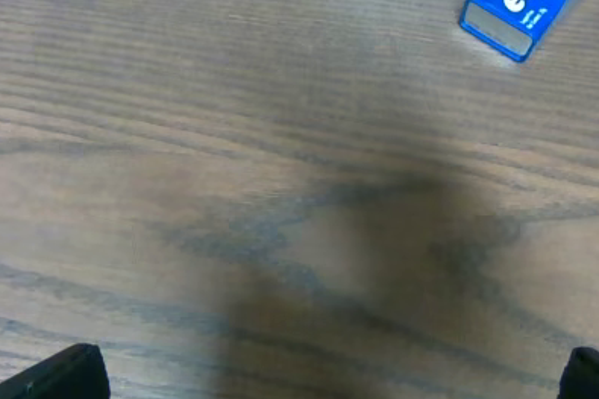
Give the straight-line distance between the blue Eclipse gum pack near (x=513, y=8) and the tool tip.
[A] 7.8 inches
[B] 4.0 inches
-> A
